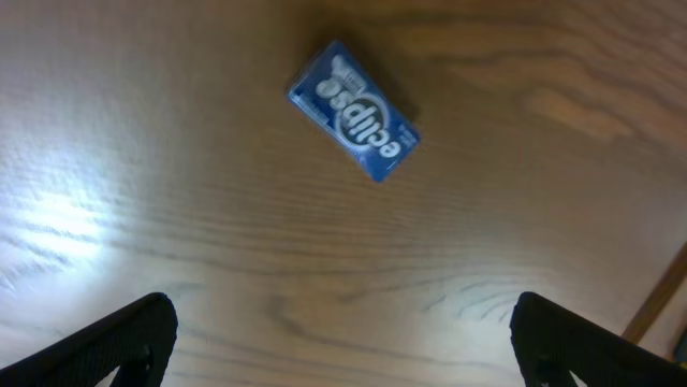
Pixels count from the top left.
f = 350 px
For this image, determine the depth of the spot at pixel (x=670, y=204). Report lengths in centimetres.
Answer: Around 32.9 centimetres.
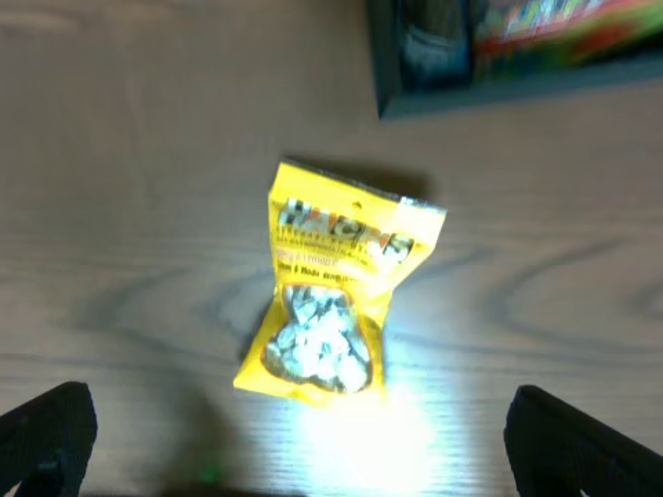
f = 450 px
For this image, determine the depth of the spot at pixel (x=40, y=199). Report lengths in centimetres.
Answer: Around 32.1 centimetres.
